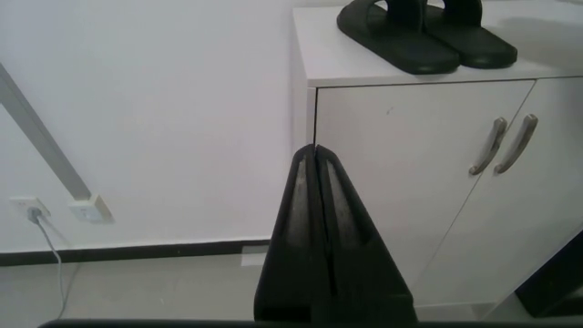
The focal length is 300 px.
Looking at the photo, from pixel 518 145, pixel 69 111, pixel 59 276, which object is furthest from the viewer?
pixel 59 276

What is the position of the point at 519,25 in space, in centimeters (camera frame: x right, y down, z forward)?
(38.4, -23.7, 48.4)

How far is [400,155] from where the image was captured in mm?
419

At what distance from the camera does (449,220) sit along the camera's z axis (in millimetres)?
539

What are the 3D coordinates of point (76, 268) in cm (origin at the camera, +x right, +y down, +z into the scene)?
(-74.0, 34.9, 102.2)

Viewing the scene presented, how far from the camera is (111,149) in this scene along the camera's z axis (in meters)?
0.74

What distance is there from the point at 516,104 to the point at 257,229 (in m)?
0.79

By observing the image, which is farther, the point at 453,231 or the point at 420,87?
the point at 453,231

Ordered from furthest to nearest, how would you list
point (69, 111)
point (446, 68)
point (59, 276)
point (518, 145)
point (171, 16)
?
point (59, 276) > point (69, 111) > point (171, 16) > point (518, 145) > point (446, 68)

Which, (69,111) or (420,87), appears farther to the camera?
(69,111)

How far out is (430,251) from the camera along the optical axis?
61.3 centimetres

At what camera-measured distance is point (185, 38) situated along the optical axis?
0.59 metres

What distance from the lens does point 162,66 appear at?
619 mm

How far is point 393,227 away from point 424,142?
0.640ft

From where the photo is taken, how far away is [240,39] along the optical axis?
0.60 meters

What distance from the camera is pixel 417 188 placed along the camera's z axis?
0.47m

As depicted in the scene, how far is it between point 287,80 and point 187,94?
22.7cm

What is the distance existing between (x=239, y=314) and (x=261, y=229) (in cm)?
27.0

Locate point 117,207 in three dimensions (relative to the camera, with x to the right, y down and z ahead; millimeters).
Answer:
(-514, 117, 878)

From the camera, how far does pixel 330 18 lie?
505 mm

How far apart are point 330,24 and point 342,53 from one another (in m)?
0.13

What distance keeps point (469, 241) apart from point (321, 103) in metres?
0.47

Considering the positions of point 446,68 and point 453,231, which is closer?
point 446,68
